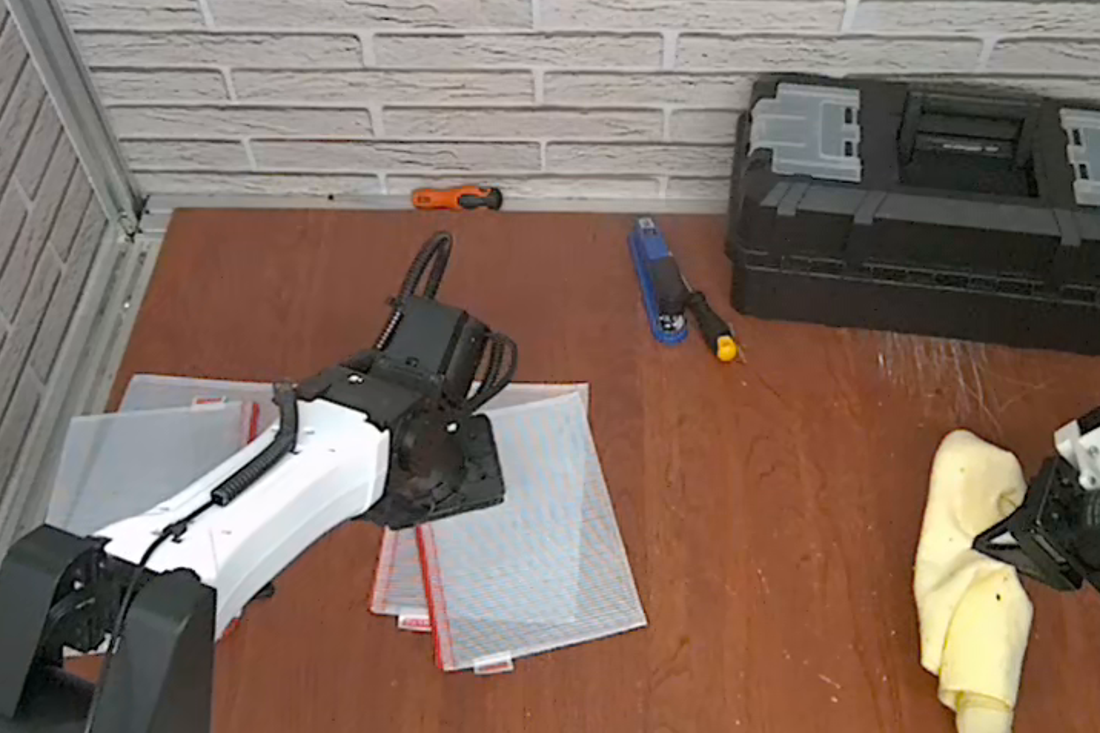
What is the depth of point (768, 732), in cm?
87.4
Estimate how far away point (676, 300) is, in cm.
109.0
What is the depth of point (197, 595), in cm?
47.1
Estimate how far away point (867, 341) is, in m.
1.125
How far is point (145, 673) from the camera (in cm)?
45.6
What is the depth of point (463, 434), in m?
0.840
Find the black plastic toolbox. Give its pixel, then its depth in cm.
(1014, 228), 98.7 cm
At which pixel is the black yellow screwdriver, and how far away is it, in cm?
(722, 344), 108.5 cm
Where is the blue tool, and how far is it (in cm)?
(667, 301), 109.1 cm
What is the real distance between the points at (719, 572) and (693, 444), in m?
0.133
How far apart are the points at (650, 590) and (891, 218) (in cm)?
39.1
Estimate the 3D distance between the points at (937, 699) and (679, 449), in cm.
31.8
